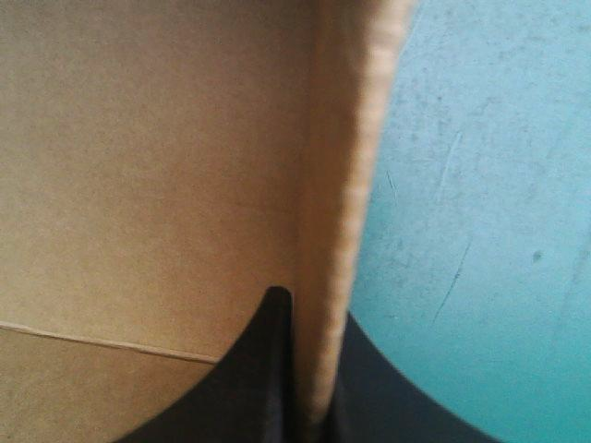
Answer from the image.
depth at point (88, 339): 220 mm.
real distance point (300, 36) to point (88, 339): 171 mm.
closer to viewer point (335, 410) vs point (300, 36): Point (335, 410).
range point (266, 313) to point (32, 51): 162 mm.
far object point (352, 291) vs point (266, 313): Point (352, 291).
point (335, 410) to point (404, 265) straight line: 157 mm.
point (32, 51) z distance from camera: 191 mm.
